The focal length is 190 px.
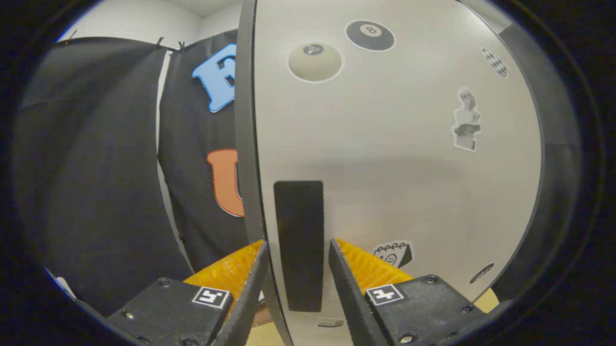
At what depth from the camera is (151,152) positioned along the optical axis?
0.72 metres

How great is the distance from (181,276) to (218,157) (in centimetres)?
82.1

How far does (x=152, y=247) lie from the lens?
647mm

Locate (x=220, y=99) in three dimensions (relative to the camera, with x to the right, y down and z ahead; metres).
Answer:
(-0.383, -0.376, 0.727)

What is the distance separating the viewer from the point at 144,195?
0.67m

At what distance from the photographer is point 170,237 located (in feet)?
2.50

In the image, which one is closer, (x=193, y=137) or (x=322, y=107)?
(x=322, y=107)

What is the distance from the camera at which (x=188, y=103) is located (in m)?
0.74

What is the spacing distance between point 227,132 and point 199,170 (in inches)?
9.51

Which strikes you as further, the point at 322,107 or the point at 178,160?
the point at 178,160

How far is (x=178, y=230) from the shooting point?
2.628 feet

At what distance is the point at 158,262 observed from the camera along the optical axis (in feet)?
2.14

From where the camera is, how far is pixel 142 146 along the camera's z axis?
666 millimetres

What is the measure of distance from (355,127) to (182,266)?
1161 millimetres

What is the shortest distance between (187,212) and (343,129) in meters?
0.93

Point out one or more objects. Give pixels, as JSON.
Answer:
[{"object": "shoe cabinet door", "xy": [392, 148]}]

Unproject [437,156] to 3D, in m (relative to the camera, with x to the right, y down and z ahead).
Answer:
(0.100, -0.013, 0.122)
